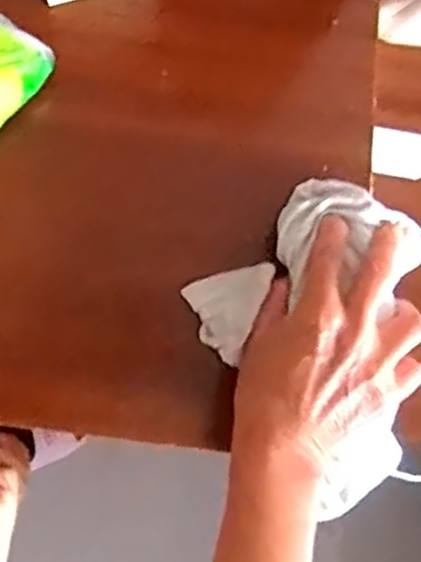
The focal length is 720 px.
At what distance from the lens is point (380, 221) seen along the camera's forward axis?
1.511ft

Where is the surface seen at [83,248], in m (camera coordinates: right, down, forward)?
(-0.082, -0.021, 0.467)

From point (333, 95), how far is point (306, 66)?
28mm

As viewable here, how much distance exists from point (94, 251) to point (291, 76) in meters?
0.179

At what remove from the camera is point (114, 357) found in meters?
0.465

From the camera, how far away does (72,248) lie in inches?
18.37

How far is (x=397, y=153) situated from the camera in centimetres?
61.5

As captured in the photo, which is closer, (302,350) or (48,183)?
(302,350)

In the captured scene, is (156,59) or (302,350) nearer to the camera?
(302,350)

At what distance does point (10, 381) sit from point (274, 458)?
0.171 metres

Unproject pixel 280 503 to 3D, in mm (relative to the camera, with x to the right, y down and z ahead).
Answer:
(33, 105, 384)

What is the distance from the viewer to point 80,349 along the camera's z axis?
46.4 centimetres

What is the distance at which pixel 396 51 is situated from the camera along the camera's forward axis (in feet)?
2.146

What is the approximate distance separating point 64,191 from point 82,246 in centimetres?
3.8

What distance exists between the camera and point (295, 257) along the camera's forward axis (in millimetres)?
447

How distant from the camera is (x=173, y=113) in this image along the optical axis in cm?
47.6

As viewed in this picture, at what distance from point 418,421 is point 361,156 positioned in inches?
10.46

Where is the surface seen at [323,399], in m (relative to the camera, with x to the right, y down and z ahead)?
(0.059, 0.060, 0.410)

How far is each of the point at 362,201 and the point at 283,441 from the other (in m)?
0.155

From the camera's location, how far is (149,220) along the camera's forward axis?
0.470 meters

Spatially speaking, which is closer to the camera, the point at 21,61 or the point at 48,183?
the point at 21,61
